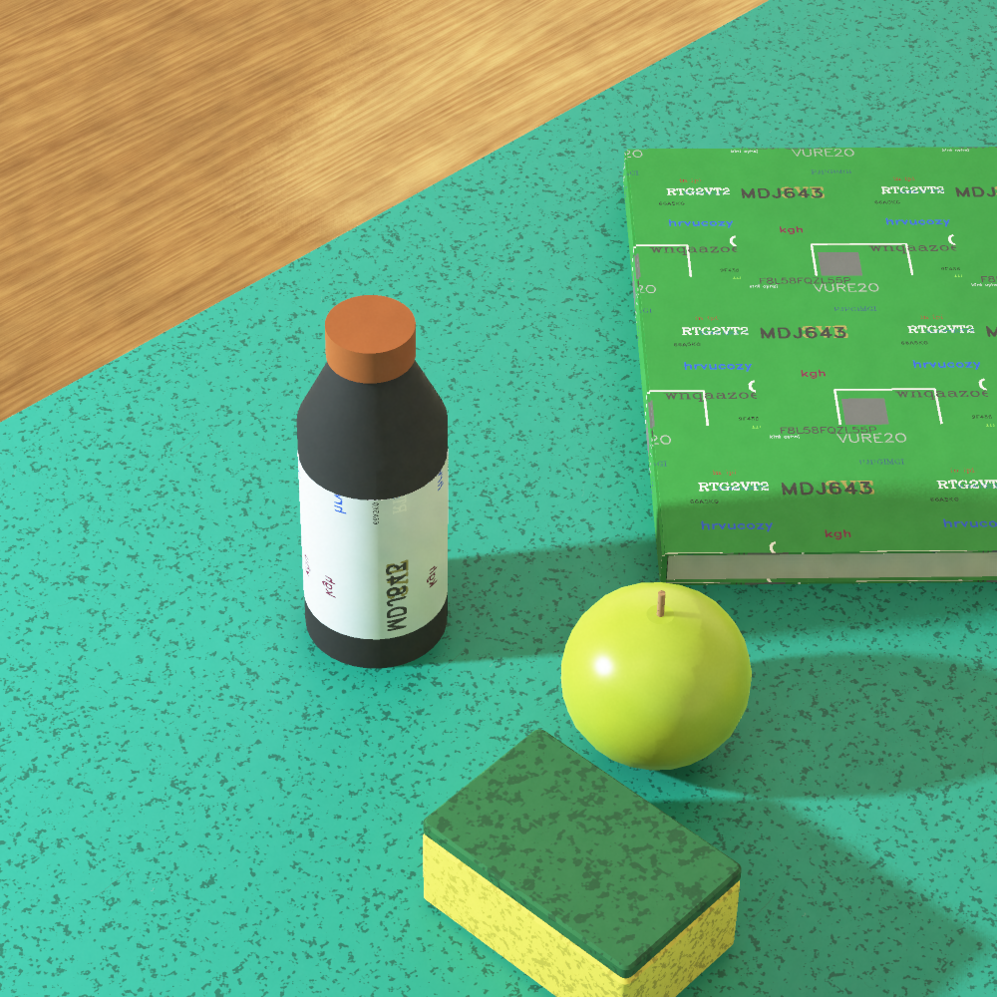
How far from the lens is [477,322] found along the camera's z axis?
1.224 meters

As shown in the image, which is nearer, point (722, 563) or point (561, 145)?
point (722, 563)

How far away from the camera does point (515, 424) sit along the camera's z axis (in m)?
1.180

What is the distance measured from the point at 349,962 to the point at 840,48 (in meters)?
0.552

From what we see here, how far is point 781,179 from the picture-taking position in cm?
126.7

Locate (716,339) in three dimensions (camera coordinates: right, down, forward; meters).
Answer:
(0.085, -0.062, 1.193)

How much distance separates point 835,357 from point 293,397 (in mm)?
212

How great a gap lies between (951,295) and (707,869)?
33.6 centimetres

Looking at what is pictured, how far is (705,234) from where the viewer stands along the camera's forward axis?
1.240m

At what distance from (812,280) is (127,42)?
1442 mm

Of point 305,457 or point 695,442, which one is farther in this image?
point 695,442

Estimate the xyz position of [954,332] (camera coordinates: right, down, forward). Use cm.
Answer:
(17.9, -6.5, 119.8)

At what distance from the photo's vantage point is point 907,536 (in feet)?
3.653

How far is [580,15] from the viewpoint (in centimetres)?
259.9

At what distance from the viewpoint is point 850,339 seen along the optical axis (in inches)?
47.00

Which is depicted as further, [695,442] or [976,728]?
[695,442]

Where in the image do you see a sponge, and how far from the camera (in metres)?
(578,876), 0.966 metres

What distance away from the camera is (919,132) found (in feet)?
4.331
